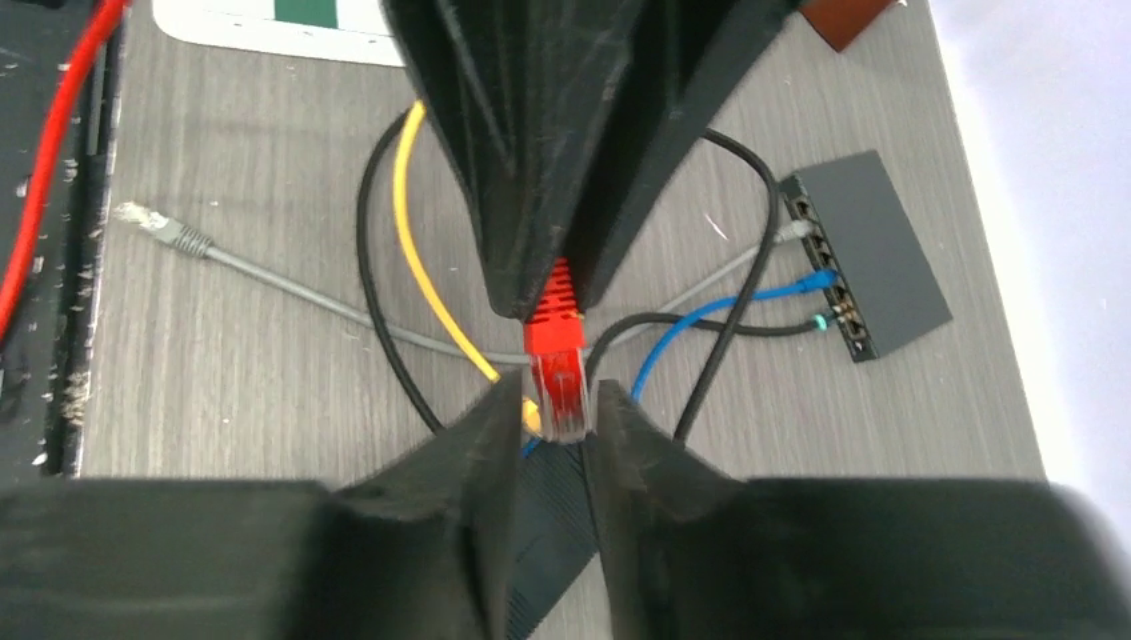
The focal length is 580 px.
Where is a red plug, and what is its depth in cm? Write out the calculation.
Location: (551, 332)
Opposite edges: (527, 352), (582, 349)
Span in pixels = sqrt((582 - 527)^2 + (352 - 349)^2) = 55 px
Physical span ≈ 1.3 cm
Depth = focal length * physical span / span in pixels = 580 * 1.3 / 55 = 13.7 cm
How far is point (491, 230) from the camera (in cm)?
13.0
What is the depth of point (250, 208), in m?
0.31
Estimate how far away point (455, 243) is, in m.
0.35
